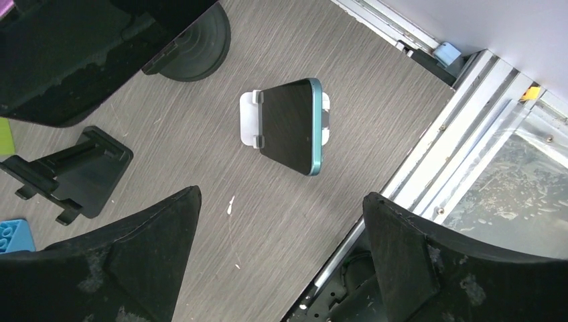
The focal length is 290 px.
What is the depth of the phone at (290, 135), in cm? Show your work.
Physical size ~ 6.9 cm
Edge pixels: (290, 83), (290, 167)
Apparent size = 167 - 83 = 84 px
Depth = focal length * physical size / apparent size = 290 * 6.9 / 84 = 23.8 cm
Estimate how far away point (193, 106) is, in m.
0.370
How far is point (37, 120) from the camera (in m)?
0.163
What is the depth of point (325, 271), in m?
0.401
